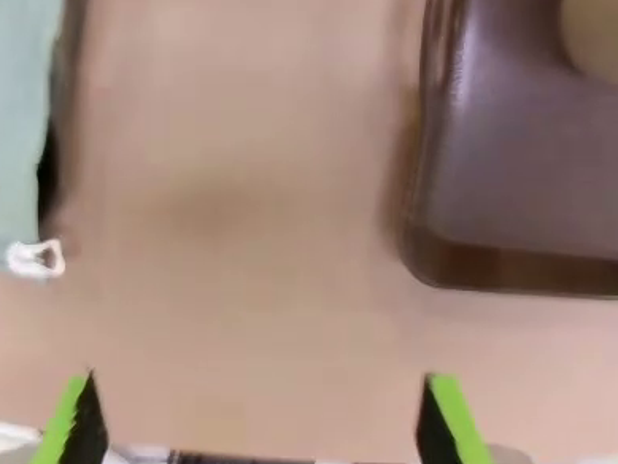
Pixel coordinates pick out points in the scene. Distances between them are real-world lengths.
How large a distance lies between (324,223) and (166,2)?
146 millimetres

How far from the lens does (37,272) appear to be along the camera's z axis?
0.936 feet

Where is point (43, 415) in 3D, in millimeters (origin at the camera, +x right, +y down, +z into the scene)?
(-179, 127, 352)

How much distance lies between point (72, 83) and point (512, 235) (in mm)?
263

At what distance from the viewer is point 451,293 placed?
346mm

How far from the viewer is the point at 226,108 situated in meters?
0.292

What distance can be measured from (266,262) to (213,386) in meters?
0.092

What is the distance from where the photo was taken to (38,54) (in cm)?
25.7

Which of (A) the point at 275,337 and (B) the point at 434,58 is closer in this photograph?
(B) the point at 434,58

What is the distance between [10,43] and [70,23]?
0.117ft

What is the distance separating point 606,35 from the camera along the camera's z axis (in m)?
0.240

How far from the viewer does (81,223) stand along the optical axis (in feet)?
1.005

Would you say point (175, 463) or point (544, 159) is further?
point (175, 463)

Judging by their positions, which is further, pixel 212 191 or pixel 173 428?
pixel 173 428

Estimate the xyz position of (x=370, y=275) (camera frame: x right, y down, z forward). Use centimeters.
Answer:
(3.6, 2.5, 33.6)

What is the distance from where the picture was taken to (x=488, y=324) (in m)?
0.357

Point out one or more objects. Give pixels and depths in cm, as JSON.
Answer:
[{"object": "bare table", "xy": [232, 151], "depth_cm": 30.1}]

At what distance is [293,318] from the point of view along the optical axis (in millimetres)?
341
